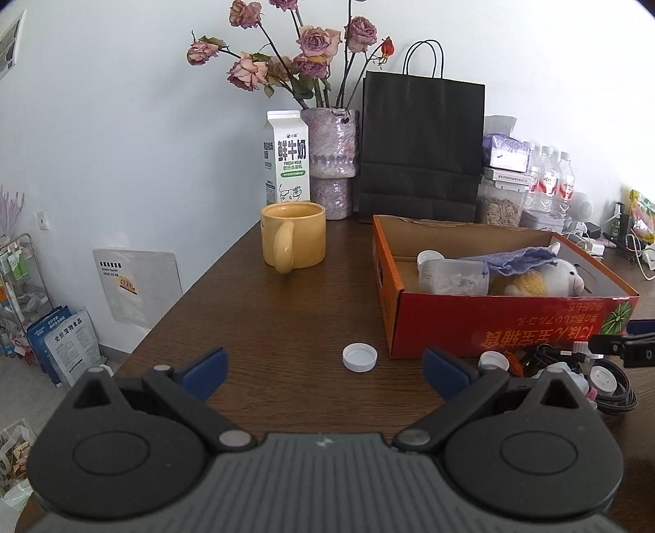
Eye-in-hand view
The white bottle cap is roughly 30 mm across.
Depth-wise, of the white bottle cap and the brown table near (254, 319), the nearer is the white bottle cap.
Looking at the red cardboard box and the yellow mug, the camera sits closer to the red cardboard box.
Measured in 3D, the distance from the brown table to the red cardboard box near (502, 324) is 249 mm.
